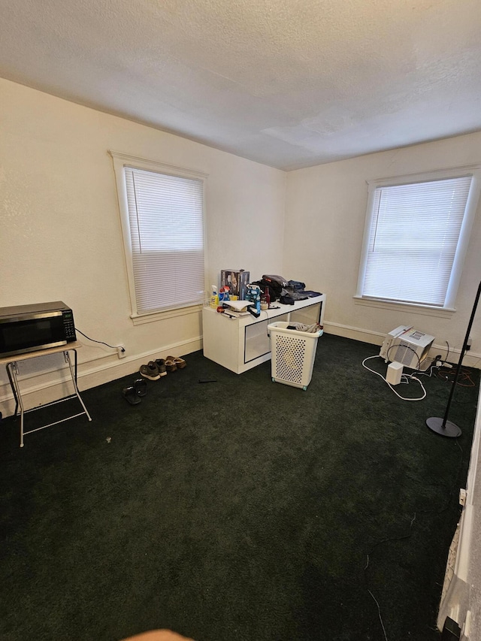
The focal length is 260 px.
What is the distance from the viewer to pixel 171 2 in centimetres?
120

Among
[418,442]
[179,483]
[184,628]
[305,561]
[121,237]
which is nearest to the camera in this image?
[184,628]

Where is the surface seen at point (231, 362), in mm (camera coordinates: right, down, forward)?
(-96, 466, 2885)

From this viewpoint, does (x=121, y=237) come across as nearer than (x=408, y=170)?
Yes

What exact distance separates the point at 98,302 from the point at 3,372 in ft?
2.92

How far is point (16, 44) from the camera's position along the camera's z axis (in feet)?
4.81

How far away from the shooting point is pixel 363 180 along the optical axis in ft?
11.2

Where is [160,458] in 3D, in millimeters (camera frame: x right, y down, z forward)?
(-545, 941, 1774)

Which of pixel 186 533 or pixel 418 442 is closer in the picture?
pixel 186 533

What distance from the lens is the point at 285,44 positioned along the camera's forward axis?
1435 millimetres

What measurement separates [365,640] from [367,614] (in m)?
0.09

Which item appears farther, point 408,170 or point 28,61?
point 408,170

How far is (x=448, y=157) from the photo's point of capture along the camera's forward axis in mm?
2777

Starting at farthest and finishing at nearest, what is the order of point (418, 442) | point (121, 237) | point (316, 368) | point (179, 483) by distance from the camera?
point (316, 368) > point (121, 237) > point (418, 442) > point (179, 483)

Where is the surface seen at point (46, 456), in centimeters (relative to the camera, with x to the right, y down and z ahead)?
(-133, 94, 179)

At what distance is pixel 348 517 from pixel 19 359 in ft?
7.37

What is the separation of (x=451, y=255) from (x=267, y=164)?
2.63m

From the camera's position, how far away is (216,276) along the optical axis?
3.49 meters

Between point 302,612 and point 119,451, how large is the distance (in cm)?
138

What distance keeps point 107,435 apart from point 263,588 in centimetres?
143

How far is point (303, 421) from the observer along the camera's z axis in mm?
2137

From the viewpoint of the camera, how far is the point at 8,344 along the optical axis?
1771 millimetres

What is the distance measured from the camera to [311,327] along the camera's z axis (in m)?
2.70
